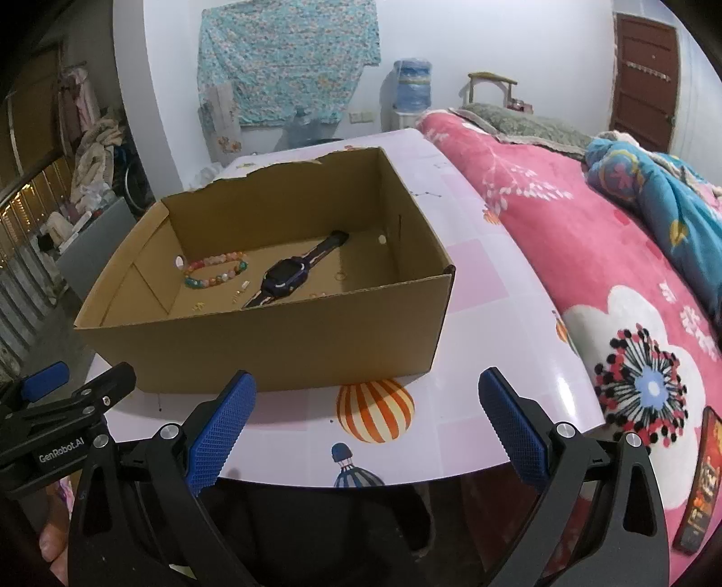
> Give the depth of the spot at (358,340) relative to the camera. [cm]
roughly 17.5 cm
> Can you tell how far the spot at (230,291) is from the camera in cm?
roughly 30.6 cm
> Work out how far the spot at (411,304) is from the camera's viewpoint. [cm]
roughly 15.7 cm
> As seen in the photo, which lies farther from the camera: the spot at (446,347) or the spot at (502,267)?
the spot at (502,267)
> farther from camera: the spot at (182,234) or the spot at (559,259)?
the spot at (182,234)
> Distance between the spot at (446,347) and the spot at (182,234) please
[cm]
roughly 35.8 cm
